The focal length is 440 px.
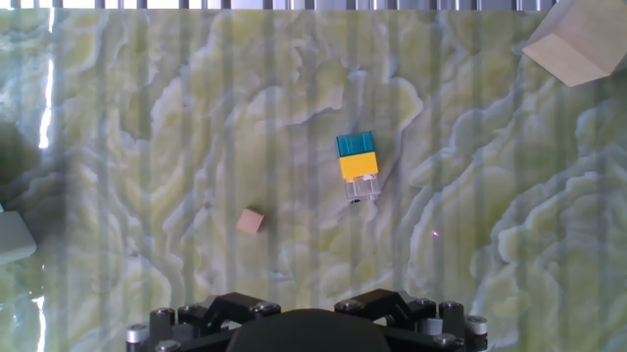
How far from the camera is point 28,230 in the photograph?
42.1cm

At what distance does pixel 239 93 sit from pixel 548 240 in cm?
33.1

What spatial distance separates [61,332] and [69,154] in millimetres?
169

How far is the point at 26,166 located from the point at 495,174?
448 mm

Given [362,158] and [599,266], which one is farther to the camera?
[599,266]

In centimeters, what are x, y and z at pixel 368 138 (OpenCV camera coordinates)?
(4.8, -3.1, 40.6)

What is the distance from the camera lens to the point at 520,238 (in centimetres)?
43.1

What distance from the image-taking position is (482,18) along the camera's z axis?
430 millimetres

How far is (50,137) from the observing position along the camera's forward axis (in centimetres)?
42.1

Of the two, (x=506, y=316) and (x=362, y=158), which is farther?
(x=506, y=316)

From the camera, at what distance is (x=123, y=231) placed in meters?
0.423

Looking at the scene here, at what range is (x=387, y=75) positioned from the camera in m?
0.428

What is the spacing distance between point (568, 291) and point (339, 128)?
0.274 m

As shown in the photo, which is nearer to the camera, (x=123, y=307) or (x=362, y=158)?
(x=362, y=158)

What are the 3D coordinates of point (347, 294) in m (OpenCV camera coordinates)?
(0.030, 0.119, 0.428)

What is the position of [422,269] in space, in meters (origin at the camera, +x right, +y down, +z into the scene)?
(0.103, 0.095, 0.429)

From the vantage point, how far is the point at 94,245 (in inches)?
16.62

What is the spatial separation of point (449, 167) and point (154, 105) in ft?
0.950

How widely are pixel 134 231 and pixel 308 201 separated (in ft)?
0.549

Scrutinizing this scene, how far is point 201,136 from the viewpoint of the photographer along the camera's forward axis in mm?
424

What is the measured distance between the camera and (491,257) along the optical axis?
43.1 centimetres
